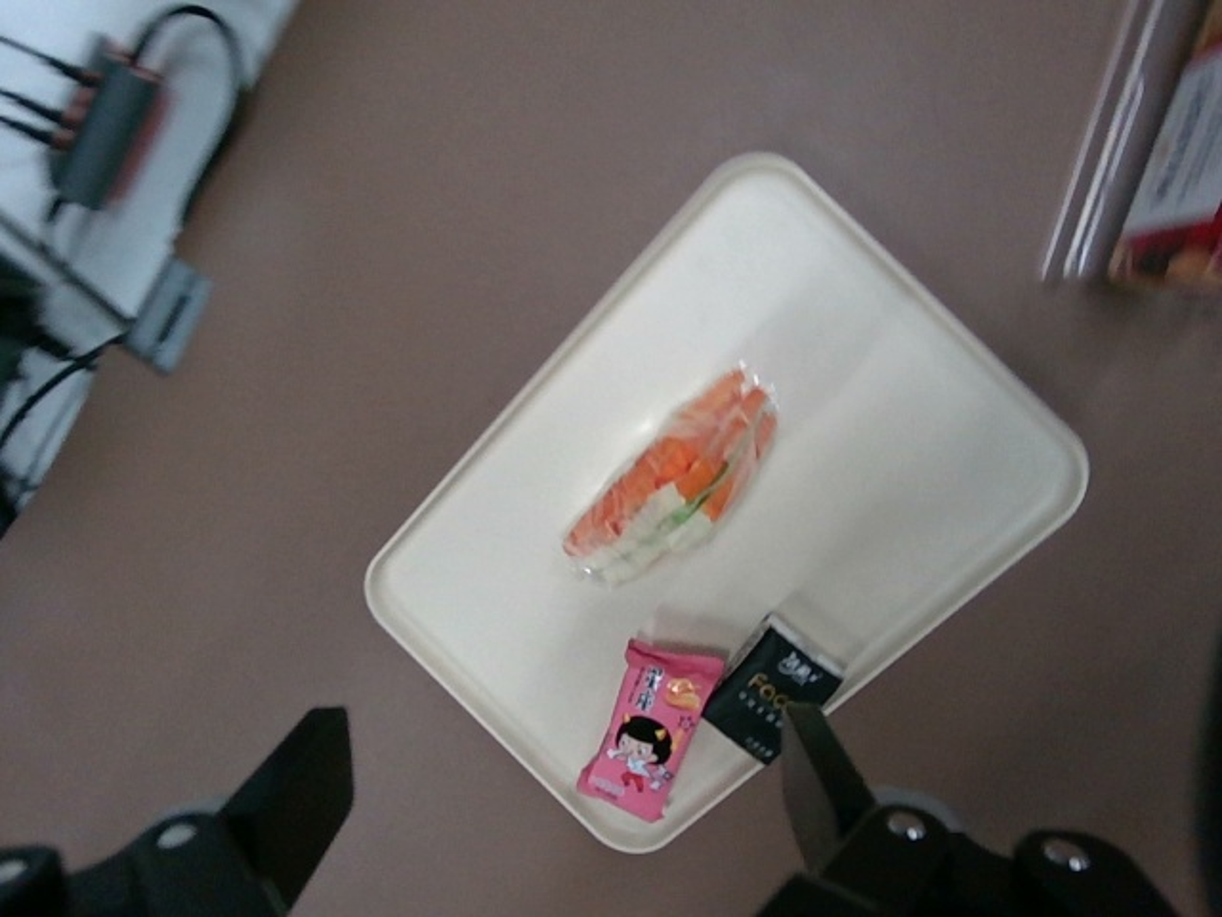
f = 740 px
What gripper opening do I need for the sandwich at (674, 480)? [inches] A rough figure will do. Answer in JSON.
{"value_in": 2}
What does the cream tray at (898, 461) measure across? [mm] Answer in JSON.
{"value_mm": 270}
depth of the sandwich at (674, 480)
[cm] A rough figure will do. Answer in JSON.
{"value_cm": 35}
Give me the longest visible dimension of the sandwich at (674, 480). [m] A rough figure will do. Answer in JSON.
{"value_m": 0.15}
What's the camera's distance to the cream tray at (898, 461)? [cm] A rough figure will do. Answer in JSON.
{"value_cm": 41}
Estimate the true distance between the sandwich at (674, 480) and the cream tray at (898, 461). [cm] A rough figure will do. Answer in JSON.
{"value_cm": 15}
